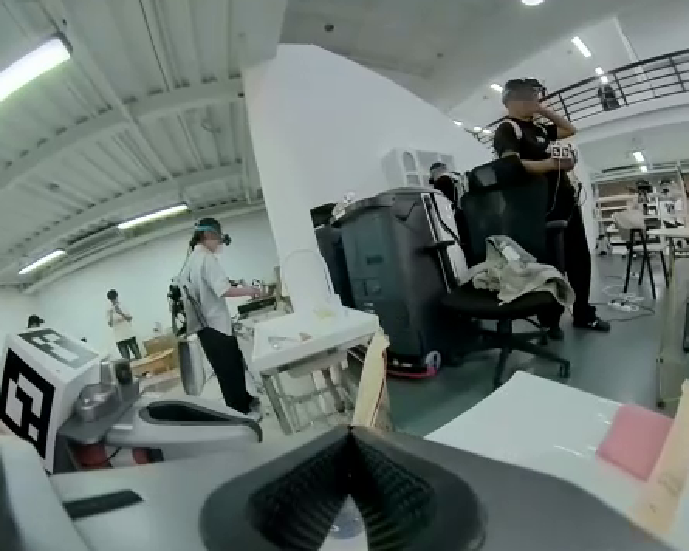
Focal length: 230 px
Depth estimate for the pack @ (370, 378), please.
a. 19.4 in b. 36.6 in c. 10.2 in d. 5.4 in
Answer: d
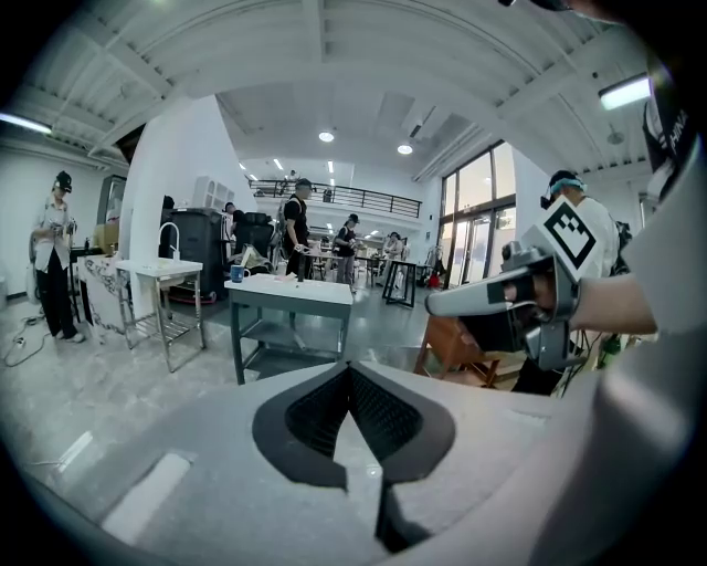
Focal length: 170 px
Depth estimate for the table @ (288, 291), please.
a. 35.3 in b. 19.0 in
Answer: a
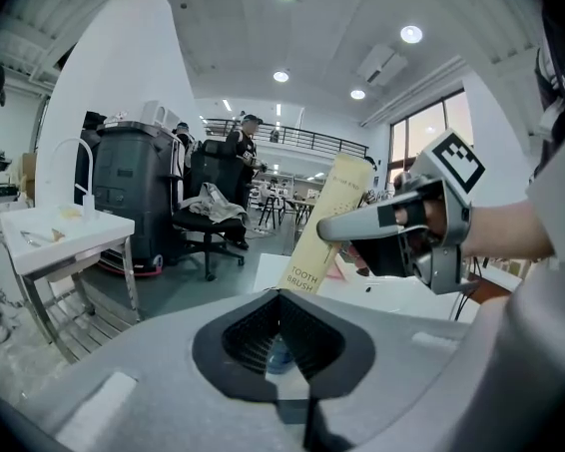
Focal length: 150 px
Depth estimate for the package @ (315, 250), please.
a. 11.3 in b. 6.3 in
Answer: b
